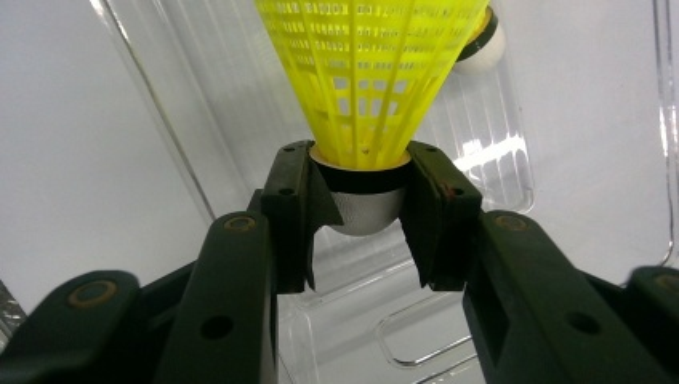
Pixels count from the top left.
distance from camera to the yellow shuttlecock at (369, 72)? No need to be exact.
about 8 cm
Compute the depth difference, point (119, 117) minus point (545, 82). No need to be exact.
about -4 cm
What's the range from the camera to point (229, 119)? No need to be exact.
about 16 cm
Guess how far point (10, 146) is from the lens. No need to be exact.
about 15 cm
